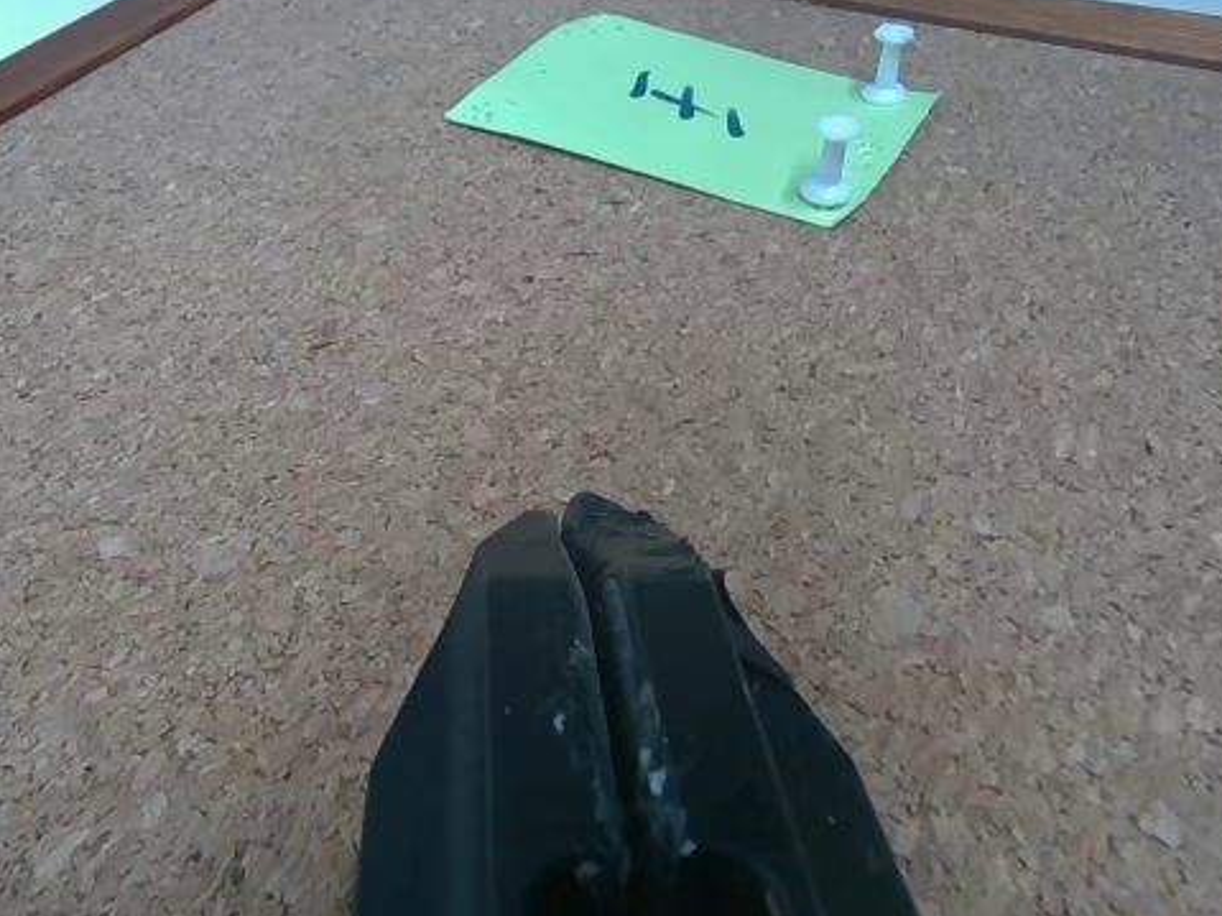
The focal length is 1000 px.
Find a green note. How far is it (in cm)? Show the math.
Location: (684, 110)
Edges: (506, 68), (890, 163)
Apparent size = √((890 − 506)² + (163 − 68)²) = 396 px
True size ≈ 7.3 cm
Depth = focal length × true size / apparent size = 1000 × 7.3 / 396 = 18.4 cm
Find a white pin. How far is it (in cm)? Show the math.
Location: (827, 187)
Edges: (824, 208), (836, 117)
Apparent size = √((836 − 824)² + (208 − 117)²) = 92 px
True size ≈ 1.3 cm
Depth = focal length × true size / apparent size = 1000 × 1.3 / 92 = 14.1 cm
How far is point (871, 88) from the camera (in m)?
0.176
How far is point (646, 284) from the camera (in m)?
0.142
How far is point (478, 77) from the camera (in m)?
0.188
